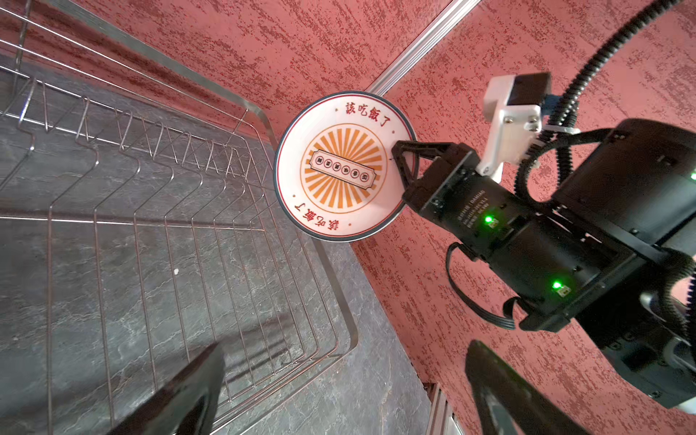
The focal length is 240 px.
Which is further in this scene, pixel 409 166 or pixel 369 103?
pixel 369 103

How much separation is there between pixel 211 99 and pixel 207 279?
346 mm

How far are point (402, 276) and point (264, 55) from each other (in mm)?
593

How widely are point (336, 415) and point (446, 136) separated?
61.4 centimetres

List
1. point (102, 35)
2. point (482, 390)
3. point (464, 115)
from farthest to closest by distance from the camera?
point (464, 115), point (102, 35), point (482, 390)

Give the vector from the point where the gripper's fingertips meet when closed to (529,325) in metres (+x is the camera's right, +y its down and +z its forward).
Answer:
(0.138, 0.025, 0.087)

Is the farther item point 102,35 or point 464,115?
point 464,115

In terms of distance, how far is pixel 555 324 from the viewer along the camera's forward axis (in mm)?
172

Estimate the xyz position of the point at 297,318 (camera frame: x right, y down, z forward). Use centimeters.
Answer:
(-7.9, 15.9, 40.8)

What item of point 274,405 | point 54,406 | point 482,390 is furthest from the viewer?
point 274,405

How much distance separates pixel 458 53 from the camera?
0.623 m

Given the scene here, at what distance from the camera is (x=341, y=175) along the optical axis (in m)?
0.308

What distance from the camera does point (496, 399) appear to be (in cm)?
7.7

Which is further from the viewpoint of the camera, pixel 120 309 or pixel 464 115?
pixel 464 115

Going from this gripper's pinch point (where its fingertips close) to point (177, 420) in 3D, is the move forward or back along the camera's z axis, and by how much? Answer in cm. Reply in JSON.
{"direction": "back", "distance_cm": 2.4}

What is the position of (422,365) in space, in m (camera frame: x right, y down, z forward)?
(0.214, 0.384, 0.674)

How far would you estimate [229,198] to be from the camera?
0.430 meters

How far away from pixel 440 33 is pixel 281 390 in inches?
31.42

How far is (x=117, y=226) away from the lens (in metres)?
0.276

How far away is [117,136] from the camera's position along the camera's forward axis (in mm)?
332

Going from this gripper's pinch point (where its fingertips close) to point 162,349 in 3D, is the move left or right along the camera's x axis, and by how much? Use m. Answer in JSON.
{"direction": "left", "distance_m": 0.186}

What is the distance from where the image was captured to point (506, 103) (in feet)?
0.694

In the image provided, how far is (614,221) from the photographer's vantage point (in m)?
0.142

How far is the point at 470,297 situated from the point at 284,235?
479 mm

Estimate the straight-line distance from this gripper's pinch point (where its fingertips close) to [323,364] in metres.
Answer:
0.353

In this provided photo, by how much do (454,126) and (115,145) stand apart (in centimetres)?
67.3

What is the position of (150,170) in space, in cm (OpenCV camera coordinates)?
(-27.3, -6.0, 34.1)
